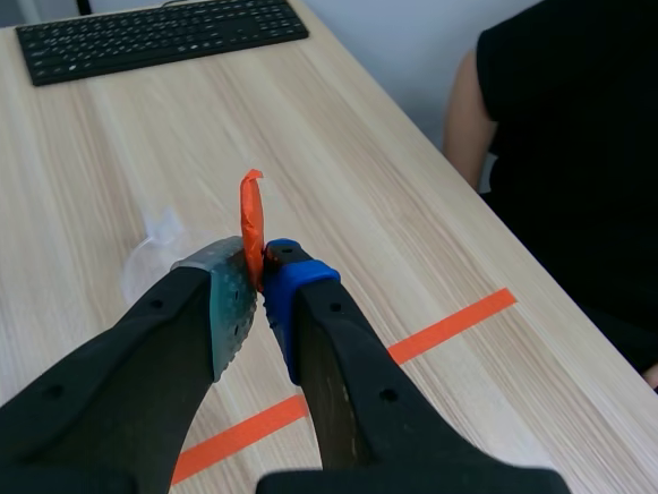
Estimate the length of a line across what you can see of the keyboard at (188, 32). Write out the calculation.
Real size: about 40.2 cm
Endpoints: (24, 57), (296, 16)
Apparent size = sqrt((296 - 24)^2 + (57 - 16)^2) = 275 px
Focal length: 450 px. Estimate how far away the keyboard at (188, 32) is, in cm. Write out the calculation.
Distance = focal length * real size / apparent size = 450 * 40.2 / 275 = 65.8 cm
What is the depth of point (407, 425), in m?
0.061
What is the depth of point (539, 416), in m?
0.422
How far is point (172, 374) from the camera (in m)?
0.087
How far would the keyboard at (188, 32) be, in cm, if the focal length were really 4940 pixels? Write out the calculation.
Distance = focal length * real size / apparent size = 4940 * 40.2 / 275 = 722.1 cm
